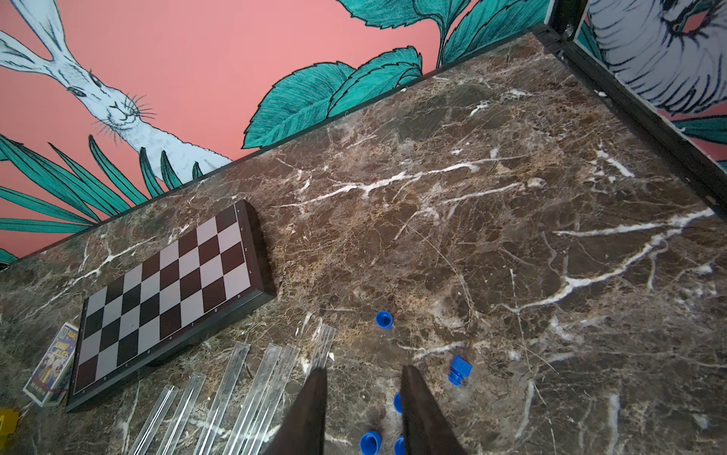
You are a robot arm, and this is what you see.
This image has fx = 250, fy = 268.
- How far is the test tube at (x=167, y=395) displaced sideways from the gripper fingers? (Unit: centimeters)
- 23.0 centimeters to the left or so.
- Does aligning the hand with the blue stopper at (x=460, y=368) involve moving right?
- Yes
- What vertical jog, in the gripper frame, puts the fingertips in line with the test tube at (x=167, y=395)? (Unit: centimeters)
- For the arm to point straight at the test tube at (x=167, y=395), its up/down shift in gripper coordinates is 20.8 centimeters down.
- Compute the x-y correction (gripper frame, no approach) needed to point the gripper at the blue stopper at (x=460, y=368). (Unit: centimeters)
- It's 8.4 centimeters to the right and 10.4 centimeters down in the gripper's frame.
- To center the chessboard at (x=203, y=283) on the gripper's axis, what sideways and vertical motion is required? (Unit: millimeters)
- Aligning the claw with the chessboard at (x=203, y=283) in the gripper frame takes 199 millimeters to the left and 107 millimeters down.
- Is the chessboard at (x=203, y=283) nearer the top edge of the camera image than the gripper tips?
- Yes.
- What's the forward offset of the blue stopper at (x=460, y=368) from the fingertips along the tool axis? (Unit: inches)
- 3.3 inches or so.
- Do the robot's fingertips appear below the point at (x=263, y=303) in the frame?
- Yes.
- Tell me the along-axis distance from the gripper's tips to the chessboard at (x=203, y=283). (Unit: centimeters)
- The chessboard at (x=203, y=283) is 19.6 centimeters ahead.
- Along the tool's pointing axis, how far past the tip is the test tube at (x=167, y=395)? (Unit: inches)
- I'd say 5.0 inches.
